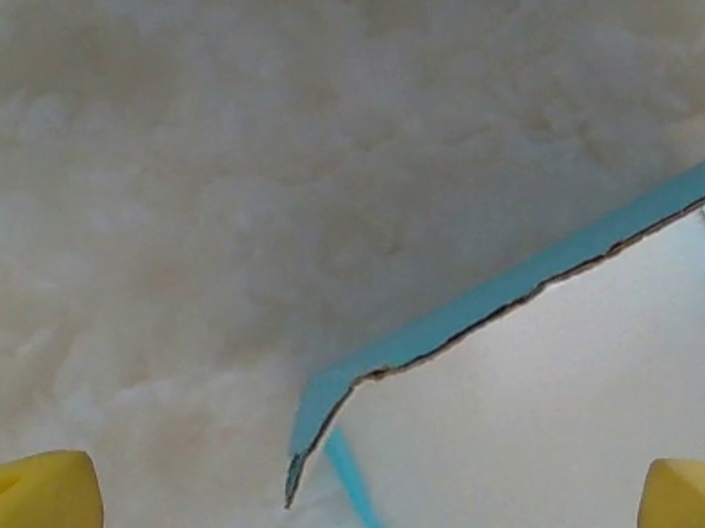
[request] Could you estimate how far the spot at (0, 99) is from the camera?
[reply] 267 mm
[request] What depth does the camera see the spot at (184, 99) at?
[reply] 278 mm
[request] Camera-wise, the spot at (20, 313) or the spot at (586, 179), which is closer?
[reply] the spot at (20, 313)
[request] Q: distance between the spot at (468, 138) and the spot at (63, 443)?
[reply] 198 mm
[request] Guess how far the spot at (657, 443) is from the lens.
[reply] 293 mm
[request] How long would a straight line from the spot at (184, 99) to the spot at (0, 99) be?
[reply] 69 mm
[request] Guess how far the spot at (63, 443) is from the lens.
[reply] 257 mm
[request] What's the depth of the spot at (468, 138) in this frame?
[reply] 296 mm
